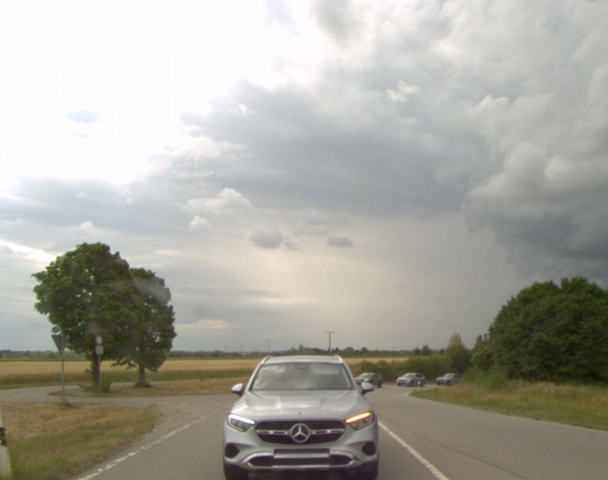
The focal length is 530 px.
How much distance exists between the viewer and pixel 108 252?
3111 cm

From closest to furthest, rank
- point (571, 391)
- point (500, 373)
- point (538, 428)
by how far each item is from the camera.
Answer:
1. point (538, 428)
2. point (571, 391)
3. point (500, 373)

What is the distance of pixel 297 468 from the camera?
5.47 m

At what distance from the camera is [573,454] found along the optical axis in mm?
8568

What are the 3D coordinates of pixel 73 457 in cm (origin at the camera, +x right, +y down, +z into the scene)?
(-393, 370, 871)

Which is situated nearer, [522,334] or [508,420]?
[508,420]

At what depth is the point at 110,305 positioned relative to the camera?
2947 cm

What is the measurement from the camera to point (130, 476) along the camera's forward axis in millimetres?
7368

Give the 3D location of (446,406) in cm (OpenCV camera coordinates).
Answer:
(599, 691, 2093)

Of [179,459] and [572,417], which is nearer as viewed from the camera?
[179,459]

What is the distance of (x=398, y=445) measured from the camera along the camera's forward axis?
32.2ft

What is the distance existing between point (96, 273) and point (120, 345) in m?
4.54

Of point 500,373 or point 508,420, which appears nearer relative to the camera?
point 508,420

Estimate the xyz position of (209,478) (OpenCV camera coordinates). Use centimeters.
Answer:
(-134, 335, 704)

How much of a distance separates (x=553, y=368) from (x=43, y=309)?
29.1 m

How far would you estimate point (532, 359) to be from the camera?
30.7m

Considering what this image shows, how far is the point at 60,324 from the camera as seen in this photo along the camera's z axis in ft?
92.5

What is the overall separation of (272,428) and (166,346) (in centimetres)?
3190

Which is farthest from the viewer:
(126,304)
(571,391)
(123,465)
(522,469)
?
(126,304)

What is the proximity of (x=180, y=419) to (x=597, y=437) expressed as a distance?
37.6ft

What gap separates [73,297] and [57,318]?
7.54 ft

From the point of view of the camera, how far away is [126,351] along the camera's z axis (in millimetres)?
31509

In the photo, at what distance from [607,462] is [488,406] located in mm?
14084
